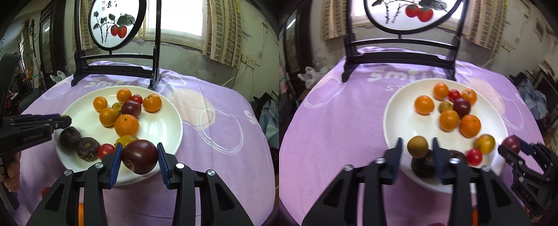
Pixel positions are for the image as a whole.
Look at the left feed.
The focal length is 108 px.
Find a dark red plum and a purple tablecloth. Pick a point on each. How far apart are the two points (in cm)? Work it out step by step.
Dark red plum: at (140, 156), depth ≈ 9.6 cm
Purple tablecloth: at (217, 139), depth ≈ 18.9 cm
Offset in the image plane ≈ 17.3 cm
Depth offset = 18.9 - 9.6 = 9.3 cm
Distance = sqrt(offset in the image plane^2 + depth offset^2) = sqrt(17.3^2 + 9.3^2) = 19.6 cm
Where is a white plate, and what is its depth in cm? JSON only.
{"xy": [165, 121], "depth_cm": 22.2}
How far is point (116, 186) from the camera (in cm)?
13.5
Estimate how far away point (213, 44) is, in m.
0.449
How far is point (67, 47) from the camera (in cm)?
97.5
